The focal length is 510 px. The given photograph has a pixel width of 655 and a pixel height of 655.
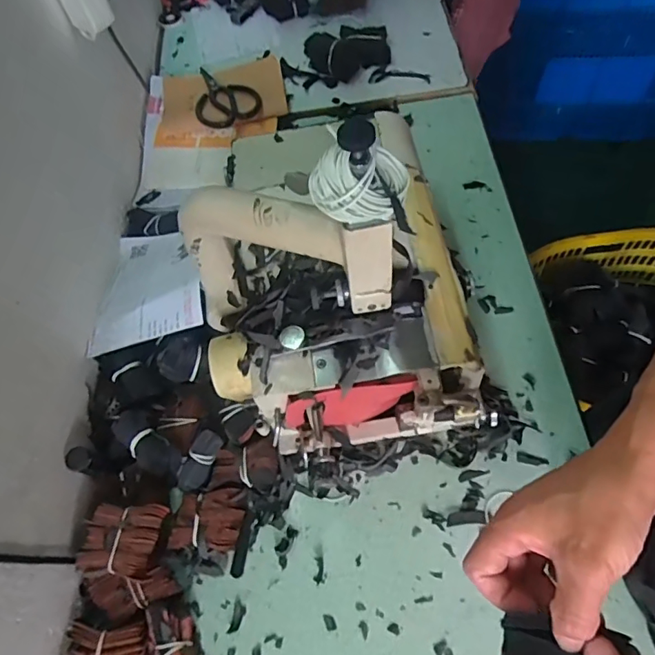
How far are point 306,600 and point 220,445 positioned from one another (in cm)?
18.0

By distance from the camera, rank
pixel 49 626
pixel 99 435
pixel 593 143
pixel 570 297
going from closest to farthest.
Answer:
pixel 49 626
pixel 99 435
pixel 570 297
pixel 593 143

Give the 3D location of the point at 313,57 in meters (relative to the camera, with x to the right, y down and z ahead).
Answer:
(-0.023, -0.445, 0.833)

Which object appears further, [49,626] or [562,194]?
[562,194]

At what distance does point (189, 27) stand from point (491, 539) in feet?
3.249

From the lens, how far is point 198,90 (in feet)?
2.682

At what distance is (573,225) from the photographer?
5.656ft

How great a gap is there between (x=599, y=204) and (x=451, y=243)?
126.0 centimetres

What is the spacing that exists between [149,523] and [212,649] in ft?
0.446

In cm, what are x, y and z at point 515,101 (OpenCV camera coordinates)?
(60.4, -72.6, 162.6)

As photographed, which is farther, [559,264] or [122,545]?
[559,264]

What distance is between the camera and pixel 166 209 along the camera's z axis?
2.413ft

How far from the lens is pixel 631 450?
0.953 ft

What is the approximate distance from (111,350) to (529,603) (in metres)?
0.471

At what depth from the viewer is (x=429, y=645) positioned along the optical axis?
0.480 meters

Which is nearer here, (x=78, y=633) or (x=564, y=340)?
(x=78, y=633)

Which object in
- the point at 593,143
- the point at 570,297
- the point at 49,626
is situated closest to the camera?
the point at 49,626

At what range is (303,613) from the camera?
0.503 metres

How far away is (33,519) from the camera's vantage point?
0.455 meters

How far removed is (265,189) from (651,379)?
0.424 metres

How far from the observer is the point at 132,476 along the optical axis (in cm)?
55.3

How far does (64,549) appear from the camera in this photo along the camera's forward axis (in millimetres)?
490

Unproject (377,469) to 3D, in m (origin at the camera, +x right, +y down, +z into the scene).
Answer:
(0.055, 0.157, 0.558)
